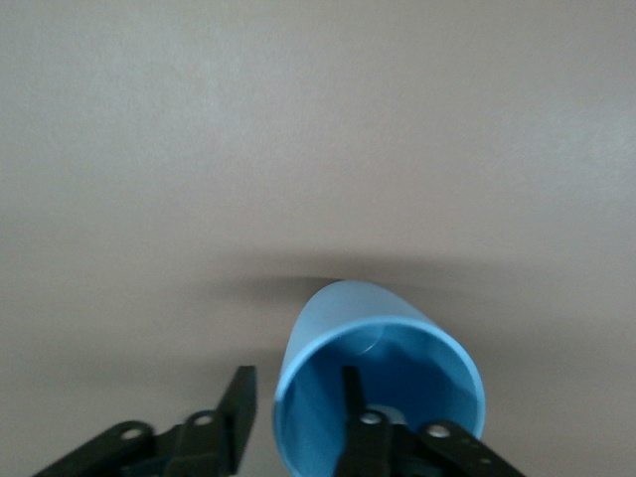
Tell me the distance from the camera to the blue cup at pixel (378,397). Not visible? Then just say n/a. 0.206 m.
